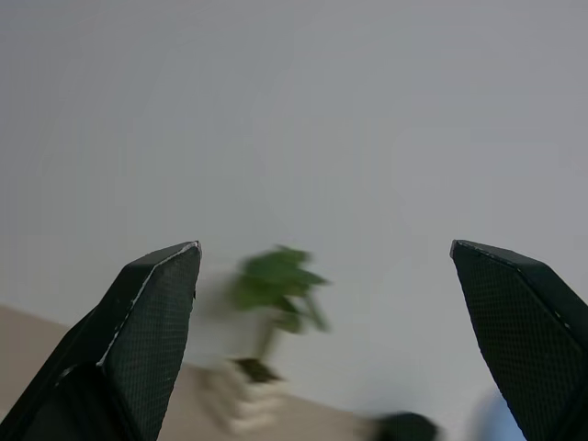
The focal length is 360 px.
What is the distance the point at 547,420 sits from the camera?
6.6 centimetres

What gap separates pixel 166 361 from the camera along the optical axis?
78 mm

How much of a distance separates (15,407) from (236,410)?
0.517 m

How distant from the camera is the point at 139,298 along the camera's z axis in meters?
0.066

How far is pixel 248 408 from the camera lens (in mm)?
512

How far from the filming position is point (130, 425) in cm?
6.2

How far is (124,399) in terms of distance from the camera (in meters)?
0.060

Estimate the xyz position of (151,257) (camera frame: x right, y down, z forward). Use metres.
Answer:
(-0.032, 0.008, 0.081)

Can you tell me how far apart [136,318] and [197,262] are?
0.128ft

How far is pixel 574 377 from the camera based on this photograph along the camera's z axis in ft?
0.194

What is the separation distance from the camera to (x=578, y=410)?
5.9 centimetres

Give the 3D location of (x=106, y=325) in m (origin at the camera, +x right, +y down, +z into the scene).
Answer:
(-0.031, 0.017, 0.061)

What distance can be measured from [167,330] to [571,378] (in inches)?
3.00

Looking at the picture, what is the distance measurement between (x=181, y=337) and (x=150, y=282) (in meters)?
0.024
